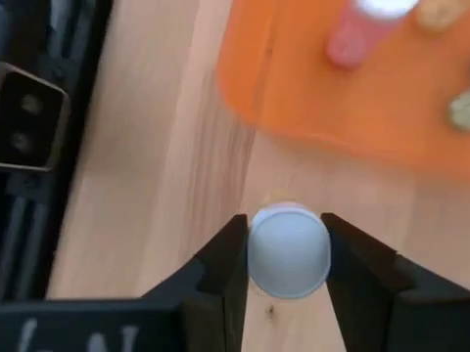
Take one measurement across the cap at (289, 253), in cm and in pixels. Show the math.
Actual size ~ 2.7 cm
Opposite edges: (289, 202), (289, 298)
Size in the image = 298 - 202 = 96 px
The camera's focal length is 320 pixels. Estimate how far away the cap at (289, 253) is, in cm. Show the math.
Depth = focal length * actual size / size in the image = 320 * 2.7 / 96 = 9.0 cm
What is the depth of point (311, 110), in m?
0.177
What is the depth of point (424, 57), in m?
0.177
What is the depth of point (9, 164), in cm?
13.7
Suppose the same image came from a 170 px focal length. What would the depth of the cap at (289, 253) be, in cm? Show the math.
Depth = focal length * actual size / size in the image = 170 * 2.7 / 96 = 4.8 cm
